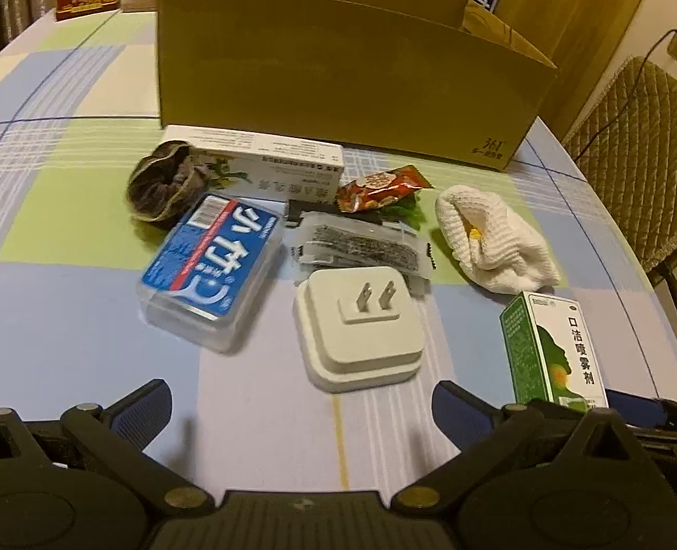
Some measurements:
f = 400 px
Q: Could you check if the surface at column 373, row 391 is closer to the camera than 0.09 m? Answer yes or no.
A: no
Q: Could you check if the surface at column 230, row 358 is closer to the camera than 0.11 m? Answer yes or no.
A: no
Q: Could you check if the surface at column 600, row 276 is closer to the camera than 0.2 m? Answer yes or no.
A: no
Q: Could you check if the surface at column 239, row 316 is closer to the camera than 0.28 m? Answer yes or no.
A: yes
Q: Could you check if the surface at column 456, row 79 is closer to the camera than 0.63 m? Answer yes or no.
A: yes
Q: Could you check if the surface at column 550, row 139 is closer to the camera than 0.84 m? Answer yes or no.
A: yes
